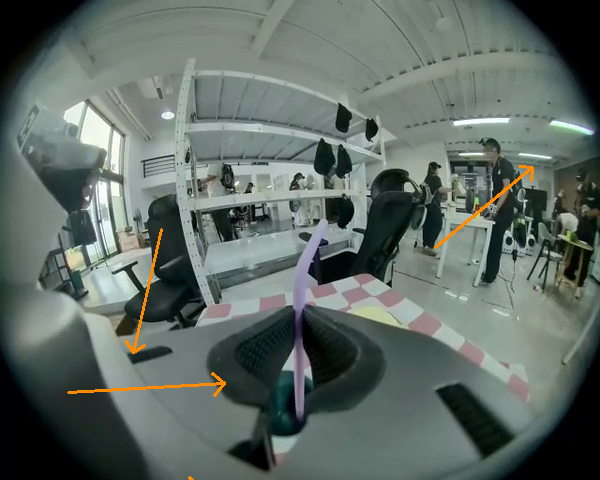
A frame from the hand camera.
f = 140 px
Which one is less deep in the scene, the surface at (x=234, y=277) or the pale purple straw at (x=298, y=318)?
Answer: The pale purple straw at (x=298, y=318)
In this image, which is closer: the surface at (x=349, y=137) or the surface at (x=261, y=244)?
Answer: The surface at (x=261, y=244)
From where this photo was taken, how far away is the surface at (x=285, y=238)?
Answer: 121.3cm
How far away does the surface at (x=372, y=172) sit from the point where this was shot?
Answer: 421.6cm
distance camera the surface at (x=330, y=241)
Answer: 113.1cm
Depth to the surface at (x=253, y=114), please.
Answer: 104.7cm
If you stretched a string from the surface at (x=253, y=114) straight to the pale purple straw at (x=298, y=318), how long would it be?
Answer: 160.3cm
